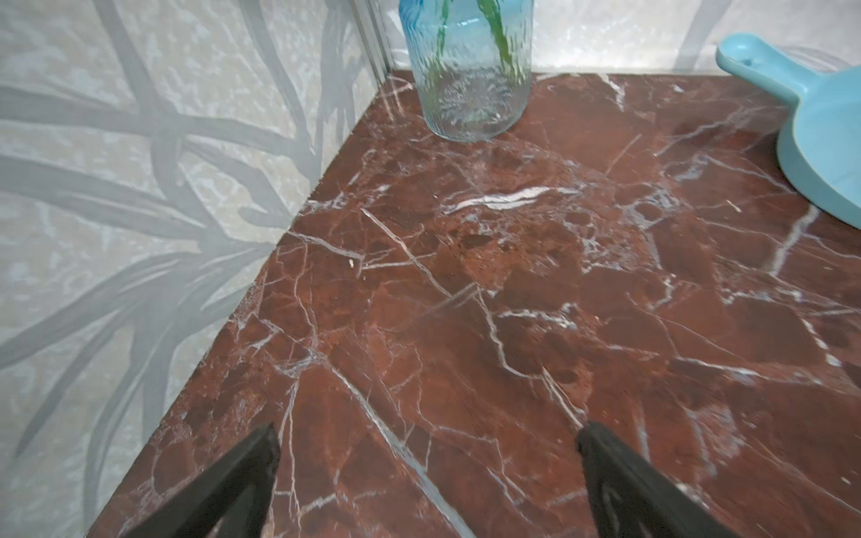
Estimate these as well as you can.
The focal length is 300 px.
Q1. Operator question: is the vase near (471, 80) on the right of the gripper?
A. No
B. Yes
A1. B. Yes

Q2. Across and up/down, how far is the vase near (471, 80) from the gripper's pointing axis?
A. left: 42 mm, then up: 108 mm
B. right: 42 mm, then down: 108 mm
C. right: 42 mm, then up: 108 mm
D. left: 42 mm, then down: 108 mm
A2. C. right: 42 mm, then up: 108 mm

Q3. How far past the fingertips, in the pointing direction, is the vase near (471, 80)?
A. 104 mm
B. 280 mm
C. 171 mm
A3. B. 280 mm

